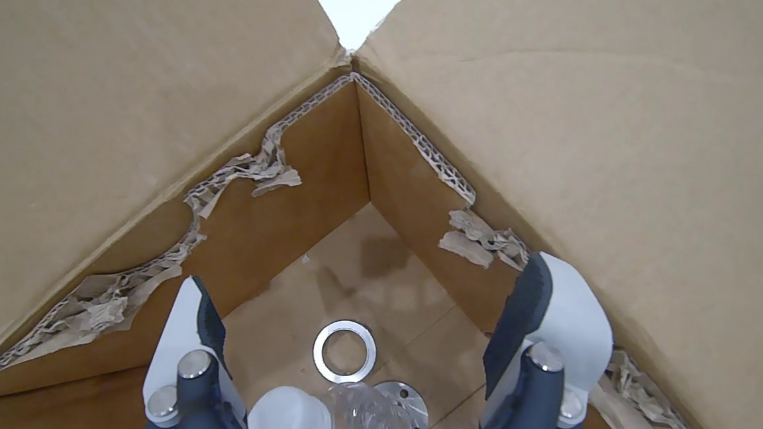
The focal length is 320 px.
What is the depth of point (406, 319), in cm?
26.8
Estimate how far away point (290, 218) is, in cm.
20.4
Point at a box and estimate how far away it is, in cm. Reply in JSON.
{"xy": [590, 87], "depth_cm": 10.9}
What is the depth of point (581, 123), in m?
0.110
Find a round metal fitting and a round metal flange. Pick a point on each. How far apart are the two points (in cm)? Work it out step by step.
Round metal fitting: pixel (343, 324), depth ≈ 25.8 cm
Round metal flange: pixel (399, 392), depth ≈ 25.2 cm
Offset in the image plane ≈ 6.8 cm
Depth offset = 25.8 - 25.2 = 0.6 cm
Straight-line distance = √(offset in the image plane² + depth offset²) = √(6.8² + 0.6²) = 6.8 cm
